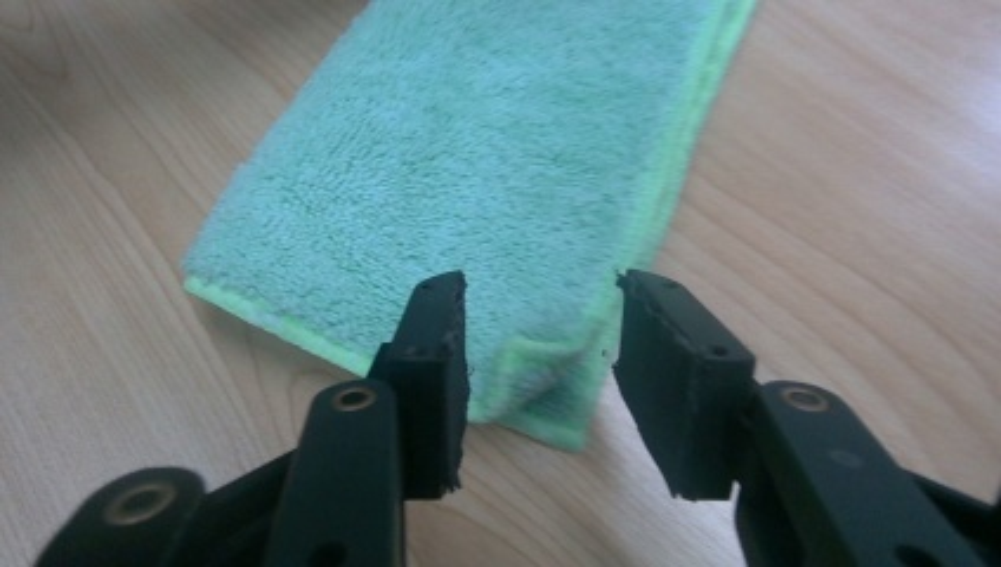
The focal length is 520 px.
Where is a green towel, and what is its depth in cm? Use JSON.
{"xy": [473, 150], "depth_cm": 16.3}
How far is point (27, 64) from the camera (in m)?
0.209
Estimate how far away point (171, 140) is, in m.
0.187
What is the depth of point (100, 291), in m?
0.161
